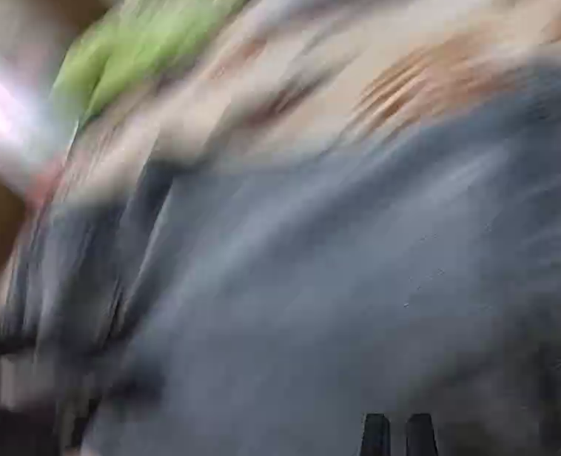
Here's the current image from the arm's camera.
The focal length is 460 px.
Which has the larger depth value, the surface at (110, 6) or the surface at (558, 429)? The surface at (110, 6).
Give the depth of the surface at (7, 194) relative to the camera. 1089 mm.
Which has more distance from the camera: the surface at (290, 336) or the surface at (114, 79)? The surface at (114, 79).
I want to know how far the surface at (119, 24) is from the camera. 743 mm.
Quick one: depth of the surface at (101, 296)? 305 mm.
